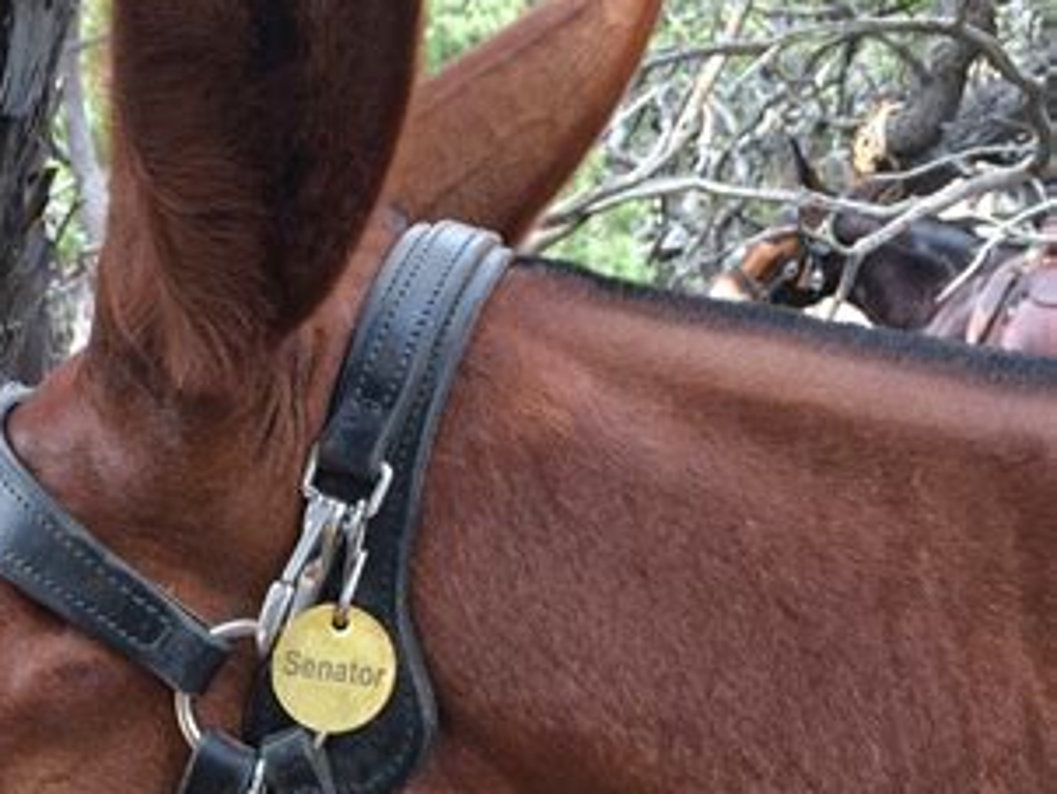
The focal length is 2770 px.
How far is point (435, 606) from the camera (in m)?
1.099
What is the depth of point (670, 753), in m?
1.095
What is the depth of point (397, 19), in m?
0.982
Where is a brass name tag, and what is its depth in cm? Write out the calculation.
Position in the image: (334, 669)
Edges: (295, 718), (372, 617)
Apparent size = √((372 − 295)² + (718 − 617)²) = 127 px
Actual size ≈ 5.0 cm
Depth = focal length × actual size ÷ apparent size = 2770 × 5.0 ÷ 127 = 109.1 cm
